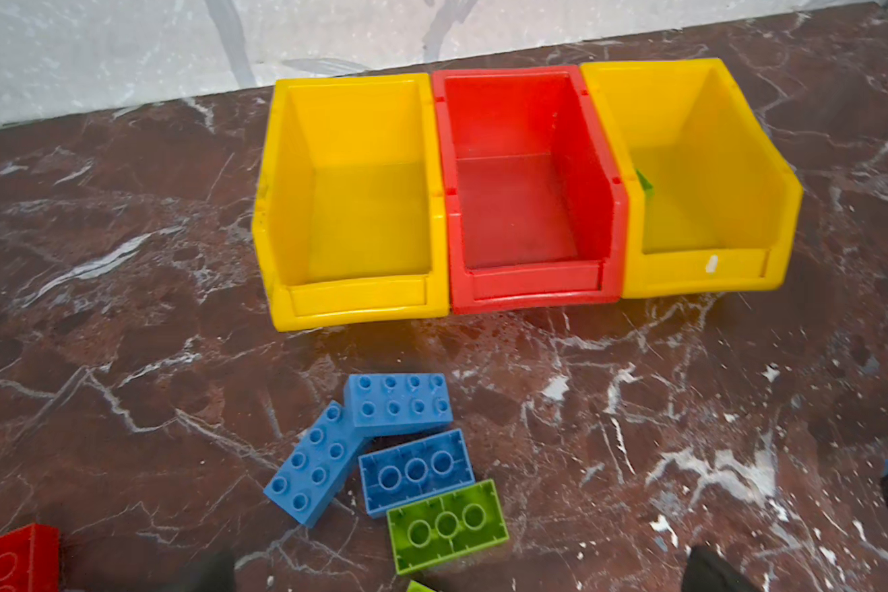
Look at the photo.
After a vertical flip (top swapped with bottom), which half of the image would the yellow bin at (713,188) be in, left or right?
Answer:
Right.
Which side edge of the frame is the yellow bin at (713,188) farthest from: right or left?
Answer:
Left.
